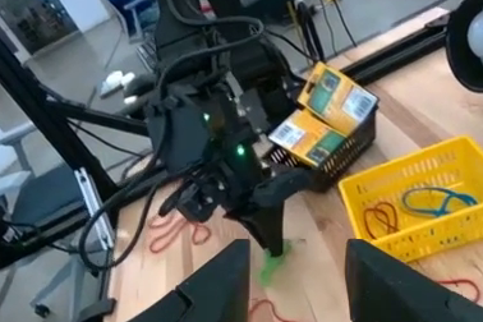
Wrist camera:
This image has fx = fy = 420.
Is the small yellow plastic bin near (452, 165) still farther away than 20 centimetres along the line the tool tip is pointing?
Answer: Yes
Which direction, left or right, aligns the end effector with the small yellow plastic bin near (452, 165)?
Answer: Right!
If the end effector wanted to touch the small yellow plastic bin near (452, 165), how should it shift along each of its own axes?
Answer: Right by 21.3 centimetres, down by 9.1 centimetres, forward by 36.0 centimetres
